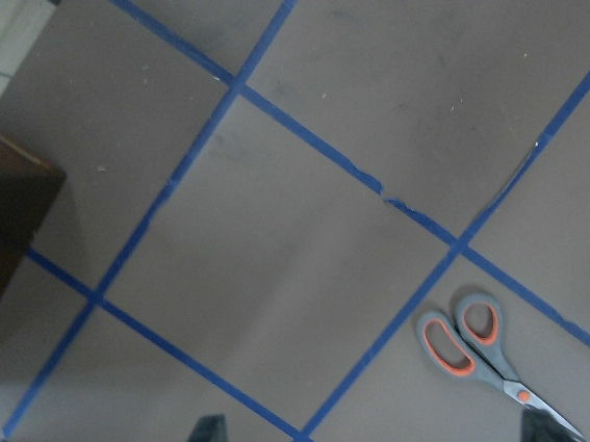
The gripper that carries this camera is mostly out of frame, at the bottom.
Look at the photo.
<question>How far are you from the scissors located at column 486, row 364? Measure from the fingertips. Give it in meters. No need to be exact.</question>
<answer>0.31 m</answer>
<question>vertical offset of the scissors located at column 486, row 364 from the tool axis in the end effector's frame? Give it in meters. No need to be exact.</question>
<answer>down by 0.07 m</answer>
